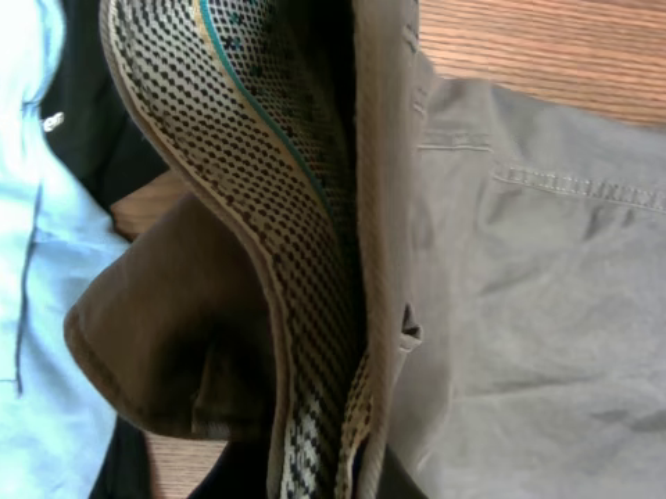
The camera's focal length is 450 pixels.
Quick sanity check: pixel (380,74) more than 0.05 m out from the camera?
Yes
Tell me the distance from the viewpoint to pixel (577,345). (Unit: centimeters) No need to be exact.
I'd say 31 cm.
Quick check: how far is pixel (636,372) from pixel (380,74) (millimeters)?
Roughly 325 mm in a straight line.
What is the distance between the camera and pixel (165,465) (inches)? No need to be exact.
I'd say 11 in.
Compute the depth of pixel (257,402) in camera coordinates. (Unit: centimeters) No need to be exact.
10 cm or so.
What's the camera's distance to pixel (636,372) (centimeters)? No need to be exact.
Looks like 32 cm.
